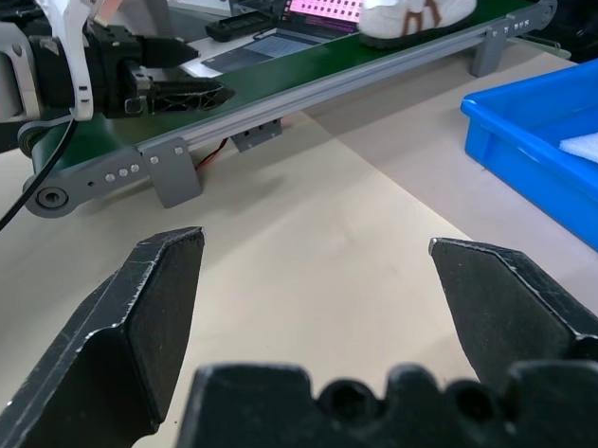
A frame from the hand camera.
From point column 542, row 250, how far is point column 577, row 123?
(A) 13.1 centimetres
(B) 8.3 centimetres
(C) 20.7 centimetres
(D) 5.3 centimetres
C
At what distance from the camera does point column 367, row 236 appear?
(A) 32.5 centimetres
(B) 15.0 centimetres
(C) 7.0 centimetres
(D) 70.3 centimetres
A
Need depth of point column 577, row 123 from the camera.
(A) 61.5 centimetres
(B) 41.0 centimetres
B
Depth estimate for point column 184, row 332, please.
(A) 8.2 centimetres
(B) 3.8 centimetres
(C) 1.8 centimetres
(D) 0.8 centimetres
A
